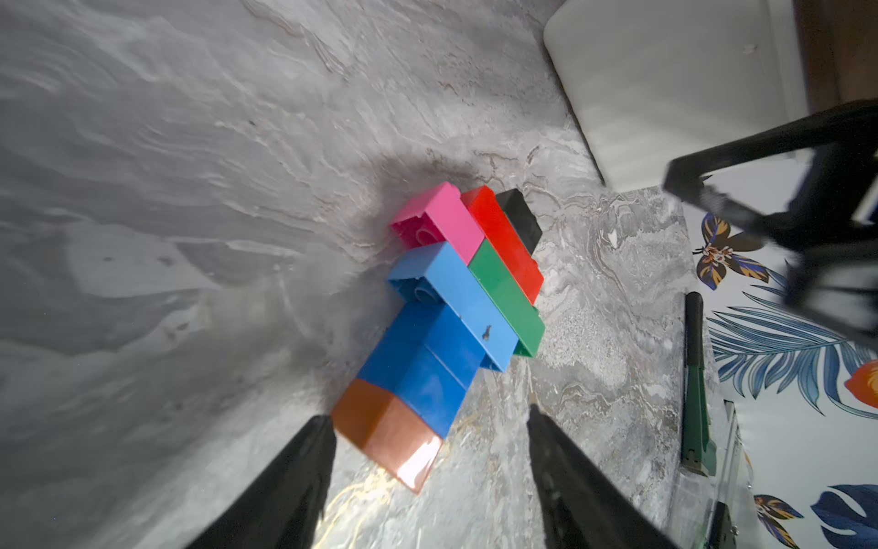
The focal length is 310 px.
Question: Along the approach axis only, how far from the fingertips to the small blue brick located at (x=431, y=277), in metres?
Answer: 0.044 m.

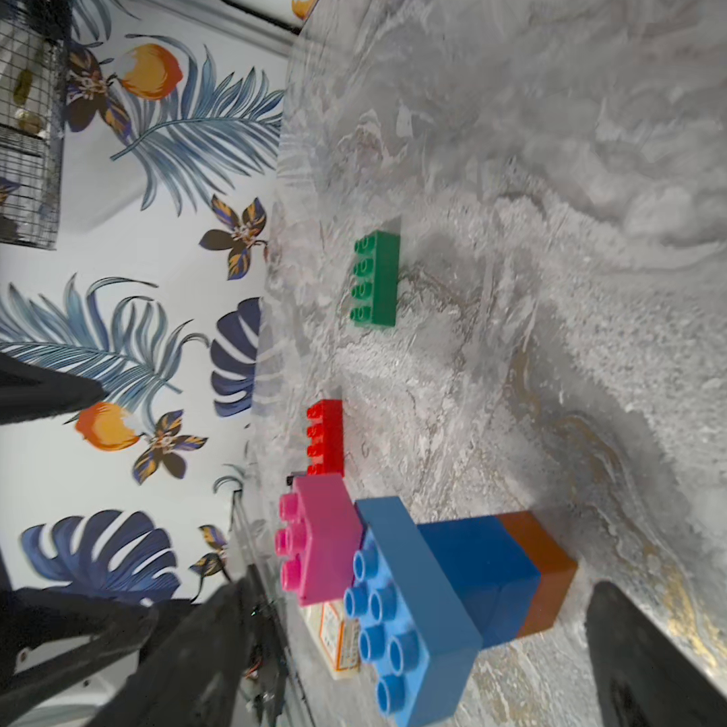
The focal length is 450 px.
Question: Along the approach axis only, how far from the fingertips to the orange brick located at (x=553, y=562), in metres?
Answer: 0.060 m.

